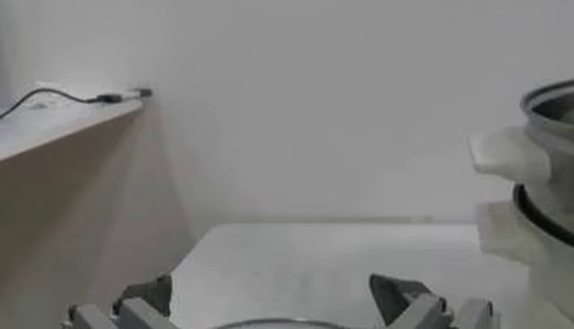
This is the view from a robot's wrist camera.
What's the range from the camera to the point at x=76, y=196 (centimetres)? 85.7 cm
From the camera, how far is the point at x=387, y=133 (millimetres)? 706 mm
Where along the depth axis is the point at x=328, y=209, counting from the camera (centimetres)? 75.7 cm
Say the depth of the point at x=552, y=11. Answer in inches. 24.4 in
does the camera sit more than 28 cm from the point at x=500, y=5 Yep
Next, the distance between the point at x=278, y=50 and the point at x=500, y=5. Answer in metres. 0.287 m
